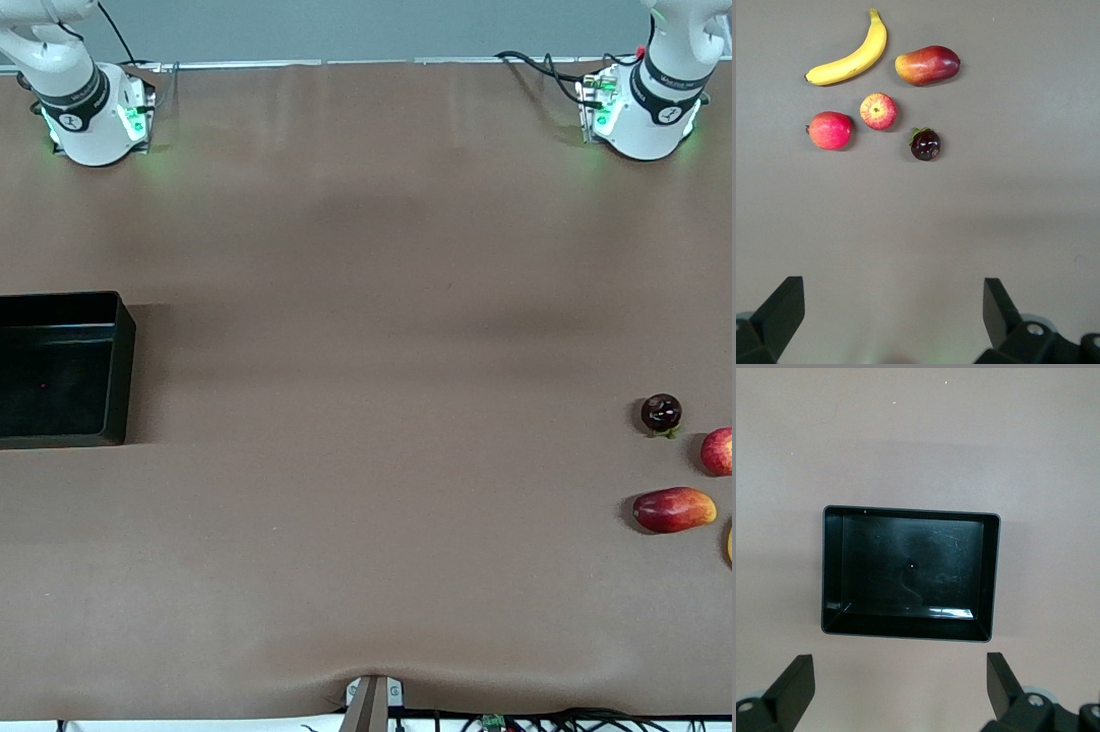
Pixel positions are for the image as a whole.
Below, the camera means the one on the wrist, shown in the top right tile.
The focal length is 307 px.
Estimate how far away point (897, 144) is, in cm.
63.6
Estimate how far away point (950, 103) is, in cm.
62.1
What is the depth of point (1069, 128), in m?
0.619
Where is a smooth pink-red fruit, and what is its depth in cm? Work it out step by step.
Position in the image: (831, 130)
Opposite edges: (807, 130), (852, 130)
Span in pixels = 852 - 807 = 45 px
Real span: about 8.4 cm
Distance from the camera = focal length * real span / span in pixels = 307 * 8.4 / 45 = 57.3 cm
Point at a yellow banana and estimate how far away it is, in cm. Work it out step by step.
Position in the image: (851, 58)
Opposite edges: (823, 85), (884, 25)
Span in pixels = sqrt((884 - 823)^2 + (85 - 25)^2) = 86 px
Real span: about 16.6 cm
Distance from the camera = focal length * real span / span in pixels = 307 * 16.6 / 86 = 59.3 cm
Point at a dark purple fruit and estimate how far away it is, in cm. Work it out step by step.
Position in the image: (926, 144)
Opposite edges: (924, 128), (924, 161)
Span in pixels = 161 - 128 = 33 px
Real span: about 6.3 cm
Distance from the camera = focal length * real span / span in pixels = 307 * 6.3 / 33 = 58.6 cm
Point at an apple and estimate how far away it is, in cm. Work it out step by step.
Position in the image: (879, 111)
Opposite edges: (866, 98), (892, 124)
Span in pixels = sqrt((892 - 866)^2 + (124 - 98)^2) = 37 px
Real span: about 6.8 cm
Distance from the camera = focal length * real span / span in pixels = 307 * 6.8 / 37 = 56.4 cm
